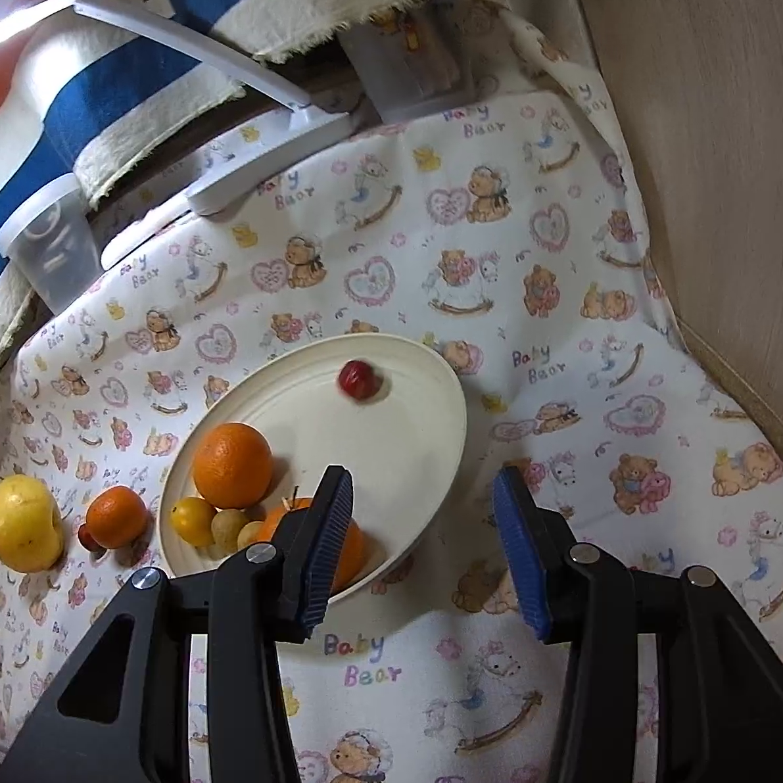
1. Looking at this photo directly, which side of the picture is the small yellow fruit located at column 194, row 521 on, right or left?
left
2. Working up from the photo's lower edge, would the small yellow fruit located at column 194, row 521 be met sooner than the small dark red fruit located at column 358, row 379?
yes
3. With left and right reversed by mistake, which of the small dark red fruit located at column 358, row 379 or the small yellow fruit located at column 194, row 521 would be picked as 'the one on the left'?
the small dark red fruit
